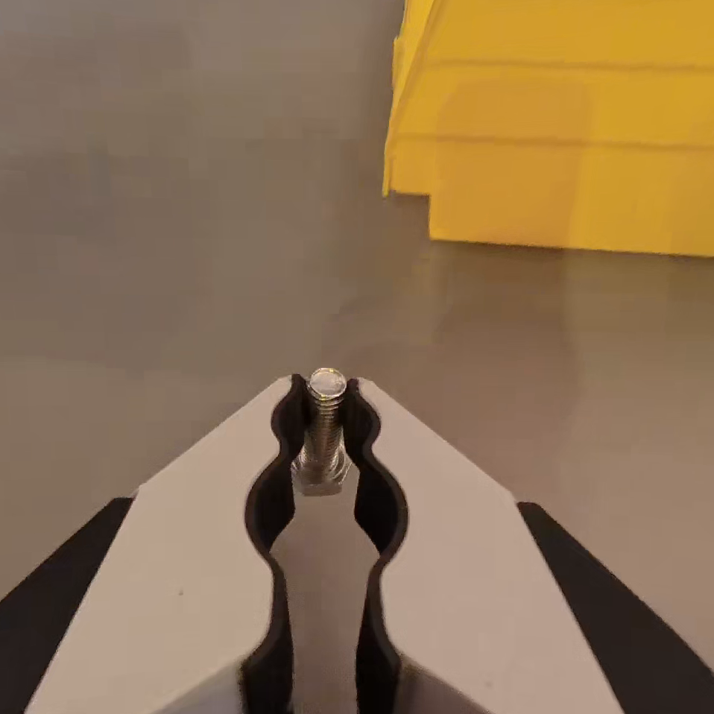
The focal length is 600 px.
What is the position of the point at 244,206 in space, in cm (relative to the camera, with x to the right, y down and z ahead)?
(-5.0, -6.2, 27.2)

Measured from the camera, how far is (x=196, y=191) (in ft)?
0.913

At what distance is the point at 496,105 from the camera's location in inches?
7.83

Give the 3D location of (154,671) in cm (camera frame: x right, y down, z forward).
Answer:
(-2.3, 3.6, 6.3)

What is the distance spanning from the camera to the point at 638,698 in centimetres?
6.3

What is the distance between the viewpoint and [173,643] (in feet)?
0.217

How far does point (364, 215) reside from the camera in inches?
10.54

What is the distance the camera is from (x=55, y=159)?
0.962ft

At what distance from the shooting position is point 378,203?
0.890 feet

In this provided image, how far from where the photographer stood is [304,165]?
0.287 metres

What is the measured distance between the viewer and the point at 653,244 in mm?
244

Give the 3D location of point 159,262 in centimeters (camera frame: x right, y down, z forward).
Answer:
(-8.3, -3.7, 25.4)
